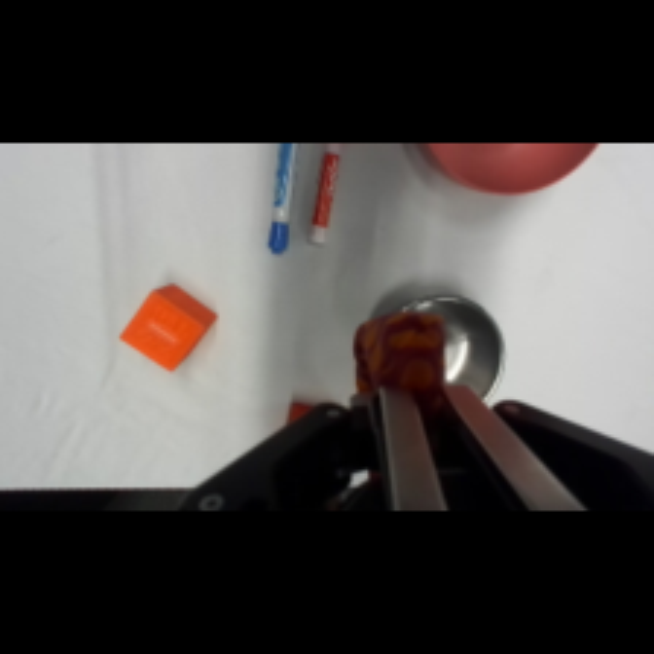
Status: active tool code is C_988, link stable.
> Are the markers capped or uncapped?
The ends of the markers that are in view look capped, though their other ends are cut off by the top of the picture.
> How far back from the lens is the point @ (398,351) in mm?
approximately 122 mm
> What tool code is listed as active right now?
The active tool code is C_988.
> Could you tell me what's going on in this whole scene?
A gripper reaches in from the bottom edge, holding a patterned orange-brown object that partly covers a shiny metal bowl. Around it on a white surface are an orange cube, two markers and part of a reddish rounded object at the top.
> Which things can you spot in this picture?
I can see a blue and white marker, a red and white marker, an orange cube, a shiny metal bowl, part of a reddish rounded object, and a gripper holding a patterned orange-brown item.
